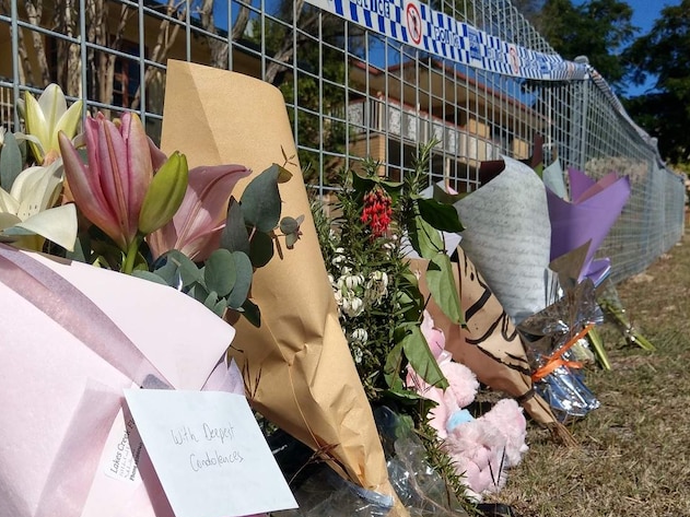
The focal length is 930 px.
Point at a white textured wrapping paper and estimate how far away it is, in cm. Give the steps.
Position in the image: (510, 238)
Endpoints: (505, 157), (521, 319)
Size in the image = √((521 - 505)² + (319 - 157)²) = 163 px
True size ≈ 26.6 cm
Distance = focal length × true size / size in the image = 930 × 26.6 / 163 = 151.8 cm
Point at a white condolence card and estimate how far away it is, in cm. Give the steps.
Position in the image: (208, 455)
Endpoints: (127, 389), (284, 509)
Size in the image = √((284 - 127)² + (509 - 389)²) = 198 px
True size ≈ 16.5 cm
Distance = focal length × true size / size in the image = 930 × 16.5 / 198 = 77.5 cm
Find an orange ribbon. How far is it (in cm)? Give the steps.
Position in the image: (559, 356)
Endpoints: (531, 380), (594, 325)
Size in the image = √((594 - 531)² + (380 - 325)²) = 84 px
True size ≈ 14.5 cm
Distance = focal length × true size / size in the image = 930 × 14.5 / 84 = 160.5 cm
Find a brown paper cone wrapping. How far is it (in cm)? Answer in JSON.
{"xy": [282, 288], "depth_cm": 94.8}
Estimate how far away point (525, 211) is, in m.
1.509
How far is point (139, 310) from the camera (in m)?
0.788
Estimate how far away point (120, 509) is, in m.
0.757
